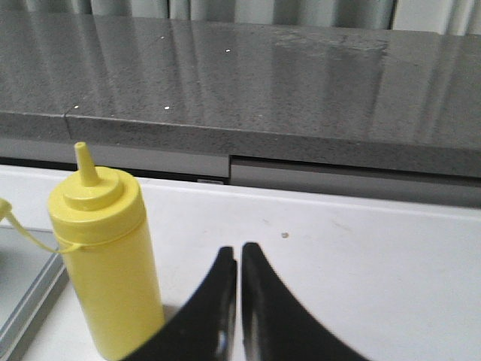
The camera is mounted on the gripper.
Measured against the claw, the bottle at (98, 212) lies left.
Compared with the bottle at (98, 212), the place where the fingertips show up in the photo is lower.
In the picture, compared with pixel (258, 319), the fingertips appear higher.
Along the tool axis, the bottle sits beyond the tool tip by 11 centimetres.
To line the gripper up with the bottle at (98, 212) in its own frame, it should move 9 centimetres left and 4 centimetres down.
